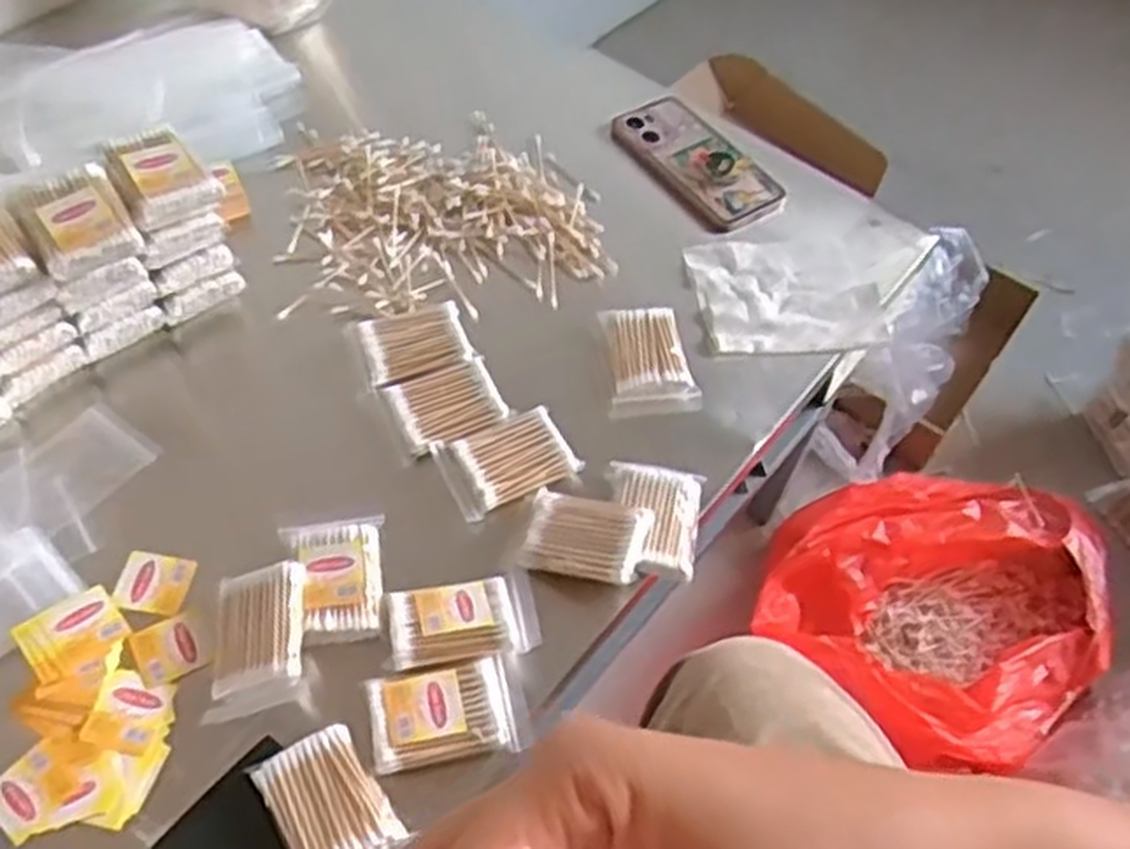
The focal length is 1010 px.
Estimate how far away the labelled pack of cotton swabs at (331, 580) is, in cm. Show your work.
Edge pixels: (330, 521), (330, 644)
Physical size ~ 7.7 cm
Apparent size = 644 - 521 = 123 px
Depth = focal length * physical size / apparent size = 1010 * 7.7 / 123 = 63.2 cm
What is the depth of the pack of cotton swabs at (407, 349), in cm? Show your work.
Edge pixels: (363, 357), (463, 327)
Physical size ~ 7.7 cm
Apparent size = sqrt((463 - 363)**2 + (357 - 327)**2) = 104 px
Depth = focal length * physical size / apparent size = 1010 * 7.7 / 104 = 74.8 cm
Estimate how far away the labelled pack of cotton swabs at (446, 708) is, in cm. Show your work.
Edge pixels: (371, 728), (524, 700)
Physical size ~ 9.1 cm
Apparent size = sqrt((524 - 371)**2 + (728 - 700)**2) = 156 px
Depth = focal length * physical size / apparent size = 1010 * 9.1 / 156 = 58.9 cm
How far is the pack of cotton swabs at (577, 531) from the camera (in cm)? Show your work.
Edge pixels: (526, 528), (643, 548)
Physical size ~ 7.6 cm
Apparent size = sqrt((643 - 526)**2 + (548 - 528)**2) = 119 px
Depth = focal length * physical size / apparent size = 1010 * 7.6 / 119 = 64.5 cm
